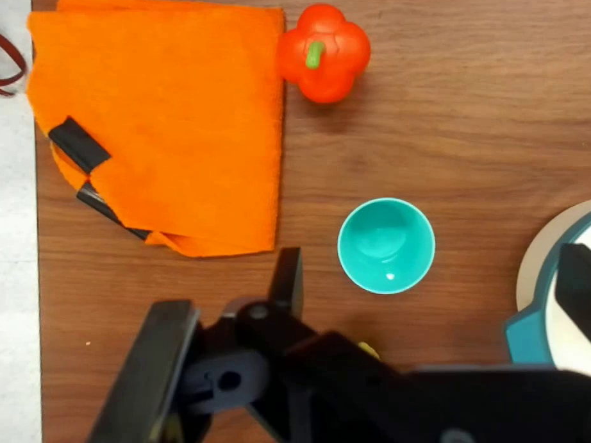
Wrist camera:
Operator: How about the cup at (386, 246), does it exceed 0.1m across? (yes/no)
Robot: no
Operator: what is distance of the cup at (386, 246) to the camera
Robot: 31.3cm
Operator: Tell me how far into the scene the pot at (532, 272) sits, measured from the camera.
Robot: 28.1cm
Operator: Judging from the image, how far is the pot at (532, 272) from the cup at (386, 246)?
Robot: 9.1cm
